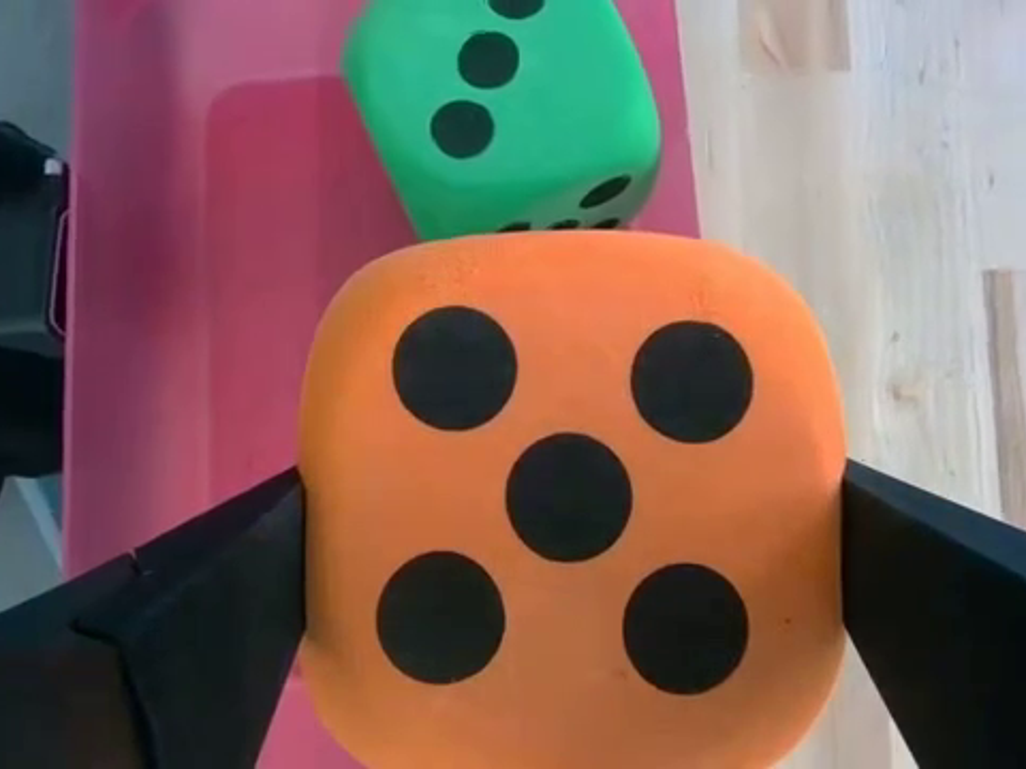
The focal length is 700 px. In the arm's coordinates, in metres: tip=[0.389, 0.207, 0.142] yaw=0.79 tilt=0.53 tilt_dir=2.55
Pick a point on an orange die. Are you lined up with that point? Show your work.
Orange die: at (569, 496)
Going straight down, the gripper lands at: (583, 500)
Error right in the picture ~ -0.002 m
Error up in the picture ~ 0.001 m
Picture right, in the arm's axes = (cos(yaw), sin(yaw)) = (cos(0.79), sin(0.79)) = (0.704, 0.710)
Picture up, in the arm's axes = (-sin(yaw), cos(yaw)) = (-0.710, 0.704)
Move = error right * picture right + error up * picture up = -0.002 * (0.704, 0.710) + 0.001 * (-0.710, 0.704) = (-0.002, -0.001) m
New position = tip + move = (0.389, 0.207) + (-0.002, -0.001) = (0.387, 0.206) m
Distance to move = sqrt((-0.002)**2 + (-0.001)**2) = 0.002 m
Lined up (within 0.02 m)? 0.002 < 0.02, so yes
